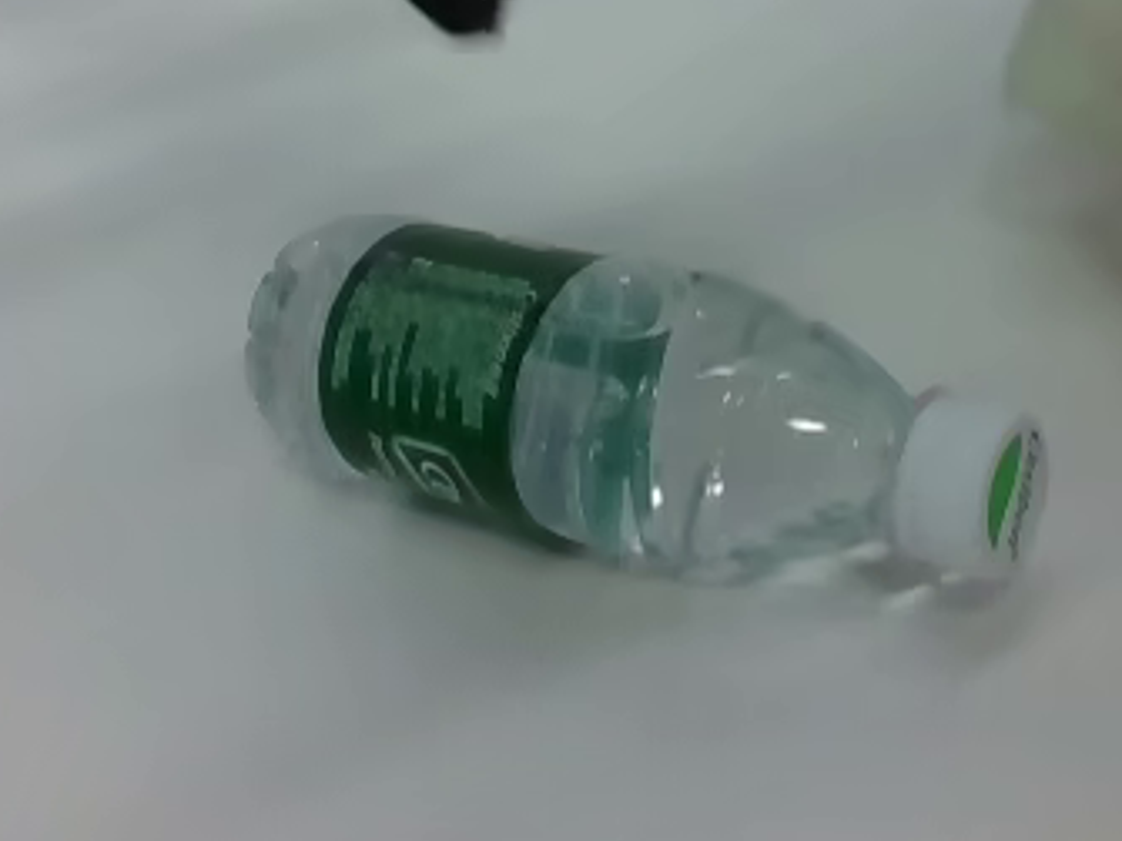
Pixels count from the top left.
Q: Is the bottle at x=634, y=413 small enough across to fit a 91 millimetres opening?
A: yes
